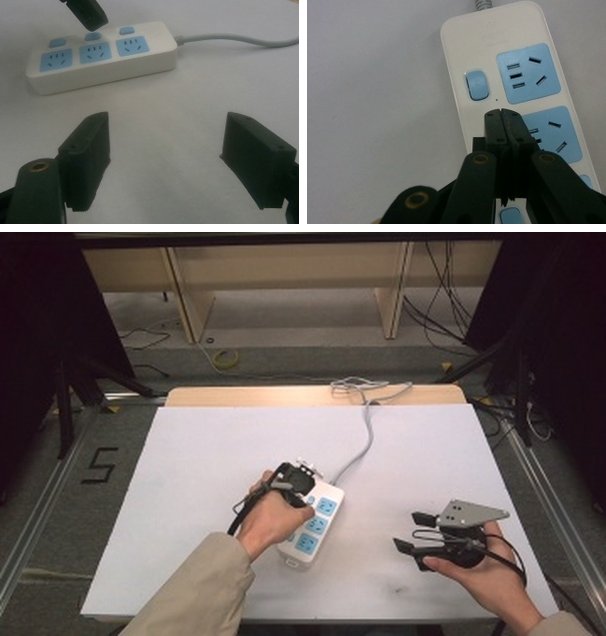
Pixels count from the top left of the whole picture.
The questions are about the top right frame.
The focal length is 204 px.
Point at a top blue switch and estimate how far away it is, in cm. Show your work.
Position in the image: (476, 85)
Edges: (473, 71), (481, 99)
Apparent span = sqrt((481 - 473)^2 + (99 - 71)^2) = 29 px
Physical span: about 1.9 cm
Depth = focal length * physical span / apparent span = 204 * 1.9 / 29 = 13.4 cm
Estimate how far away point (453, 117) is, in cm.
15.4
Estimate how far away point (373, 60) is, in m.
0.162
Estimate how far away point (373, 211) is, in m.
0.144
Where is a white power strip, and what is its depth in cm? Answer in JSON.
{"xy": [473, 51], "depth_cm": 13.3}
